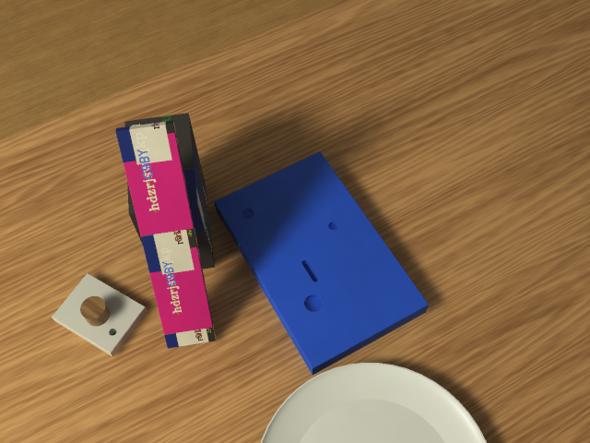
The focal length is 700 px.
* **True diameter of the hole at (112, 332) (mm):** 7
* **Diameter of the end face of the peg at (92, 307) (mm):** 21
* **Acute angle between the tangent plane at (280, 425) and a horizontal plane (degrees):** 24
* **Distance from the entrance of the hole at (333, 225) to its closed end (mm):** 4
